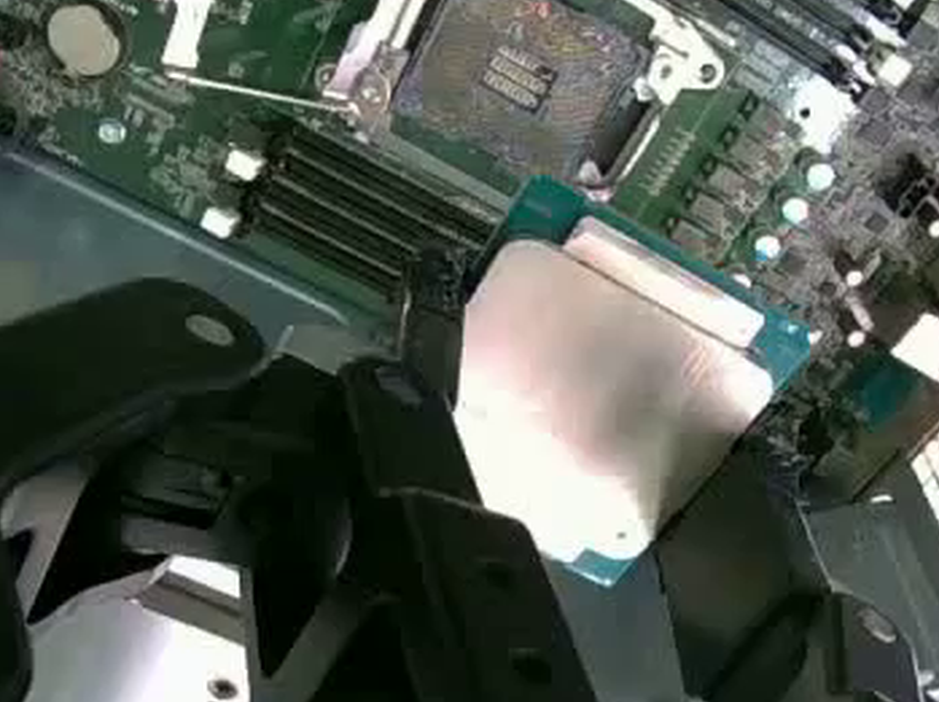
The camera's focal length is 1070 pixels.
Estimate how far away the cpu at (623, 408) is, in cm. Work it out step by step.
Real size ≈ 4.2 cm
Edges: (466, 305), (714, 467)
Size in pixels = √((714 − 466)² + (467 − 305)²) = 296 px
Distance from the camera = focal length × real size ÷ size in pixels = 1070 × 4.2 ÷ 296 = 15.2 cm
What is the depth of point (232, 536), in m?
0.112
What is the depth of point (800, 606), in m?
0.124
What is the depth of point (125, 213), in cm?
32.7
